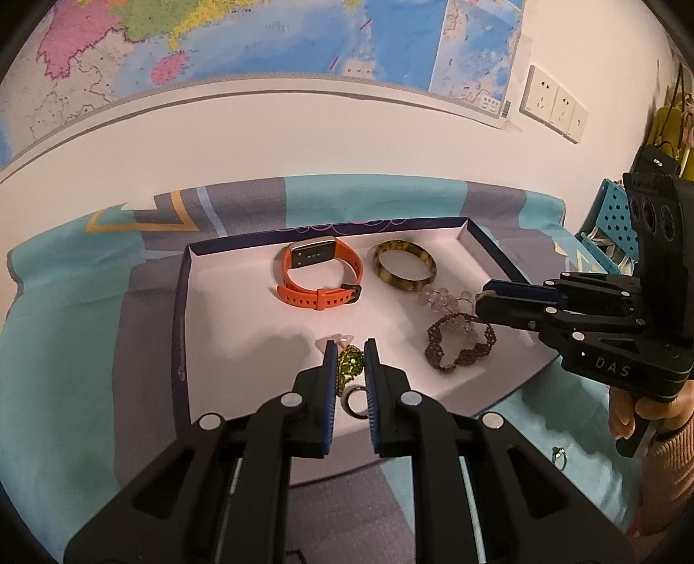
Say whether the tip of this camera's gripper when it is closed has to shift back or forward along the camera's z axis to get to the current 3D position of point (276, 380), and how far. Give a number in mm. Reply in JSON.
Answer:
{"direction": "forward", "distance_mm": 27}

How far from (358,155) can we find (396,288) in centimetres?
16.0

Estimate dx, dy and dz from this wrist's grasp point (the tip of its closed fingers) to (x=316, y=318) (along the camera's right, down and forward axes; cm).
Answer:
(-2.4, -0.6, 6.6)

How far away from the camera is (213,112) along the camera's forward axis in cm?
19.3

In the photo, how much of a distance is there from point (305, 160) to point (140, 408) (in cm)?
27.4

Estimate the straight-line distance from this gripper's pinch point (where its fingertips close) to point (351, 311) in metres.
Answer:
0.08

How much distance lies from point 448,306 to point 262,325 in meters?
0.15

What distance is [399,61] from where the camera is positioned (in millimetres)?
210

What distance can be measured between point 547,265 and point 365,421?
0.34 meters

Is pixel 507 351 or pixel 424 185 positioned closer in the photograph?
pixel 507 351

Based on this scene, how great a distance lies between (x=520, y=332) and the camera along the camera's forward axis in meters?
0.22

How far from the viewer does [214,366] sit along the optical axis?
0.15 m

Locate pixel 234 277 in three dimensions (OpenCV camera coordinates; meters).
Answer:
(-0.096, -0.002, 0.211)

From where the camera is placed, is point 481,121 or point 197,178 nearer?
point 197,178

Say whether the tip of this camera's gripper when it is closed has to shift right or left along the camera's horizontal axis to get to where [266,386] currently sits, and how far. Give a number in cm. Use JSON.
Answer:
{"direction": "left", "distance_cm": 5.2}

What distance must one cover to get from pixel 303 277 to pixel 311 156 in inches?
5.40

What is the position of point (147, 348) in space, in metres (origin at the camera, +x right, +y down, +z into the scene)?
(-0.150, 0.051, 0.151)

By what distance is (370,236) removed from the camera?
255 mm

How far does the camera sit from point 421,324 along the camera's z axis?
0.680 ft

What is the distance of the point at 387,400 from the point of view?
0.08 metres

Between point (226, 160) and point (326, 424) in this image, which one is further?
point (226, 160)

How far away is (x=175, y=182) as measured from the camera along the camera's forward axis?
0.734 ft

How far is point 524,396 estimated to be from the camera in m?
0.17

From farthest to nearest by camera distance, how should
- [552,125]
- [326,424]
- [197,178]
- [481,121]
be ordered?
[552,125] > [481,121] > [197,178] > [326,424]

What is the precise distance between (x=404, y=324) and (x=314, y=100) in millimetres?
228

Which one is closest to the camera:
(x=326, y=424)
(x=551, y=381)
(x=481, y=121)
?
(x=326, y=424)

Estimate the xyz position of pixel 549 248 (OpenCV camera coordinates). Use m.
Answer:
(0.330, -0.051, 0.345)
